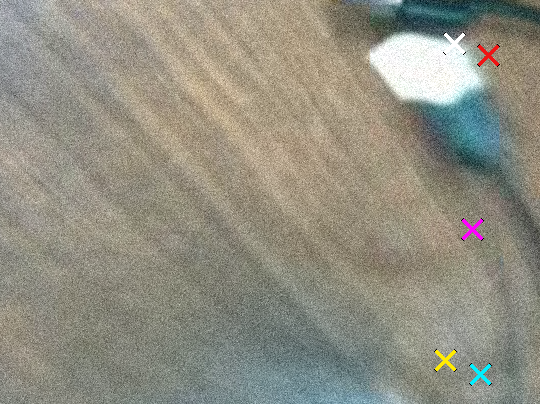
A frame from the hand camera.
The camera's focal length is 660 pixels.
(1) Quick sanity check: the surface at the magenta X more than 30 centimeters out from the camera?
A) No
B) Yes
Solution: A
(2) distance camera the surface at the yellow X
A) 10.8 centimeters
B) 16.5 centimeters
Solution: B
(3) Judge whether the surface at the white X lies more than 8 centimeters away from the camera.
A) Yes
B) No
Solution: A
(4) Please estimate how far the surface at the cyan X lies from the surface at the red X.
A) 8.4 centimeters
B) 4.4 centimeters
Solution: A
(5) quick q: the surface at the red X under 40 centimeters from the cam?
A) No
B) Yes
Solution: B
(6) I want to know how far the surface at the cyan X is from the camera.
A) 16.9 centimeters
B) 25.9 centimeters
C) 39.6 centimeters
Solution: A
